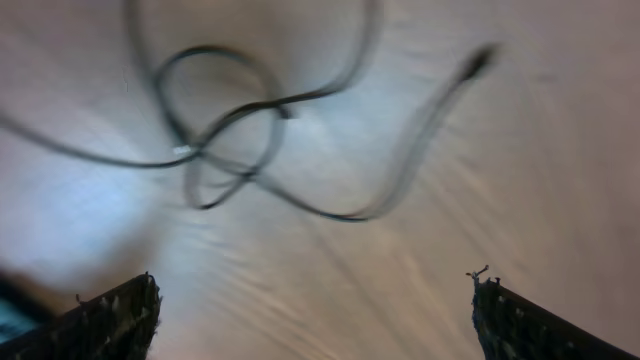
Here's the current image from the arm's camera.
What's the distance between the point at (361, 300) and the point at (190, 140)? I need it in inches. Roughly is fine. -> ~11 inches.
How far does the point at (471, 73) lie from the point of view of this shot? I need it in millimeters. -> ~336 millimeters.
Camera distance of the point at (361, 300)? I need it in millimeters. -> ~424 millimeters.
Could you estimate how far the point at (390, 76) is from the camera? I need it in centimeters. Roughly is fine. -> ~32 centimeters.
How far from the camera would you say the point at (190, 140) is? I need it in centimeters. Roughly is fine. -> ~32 centimeters.
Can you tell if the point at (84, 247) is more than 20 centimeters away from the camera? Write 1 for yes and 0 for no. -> 1
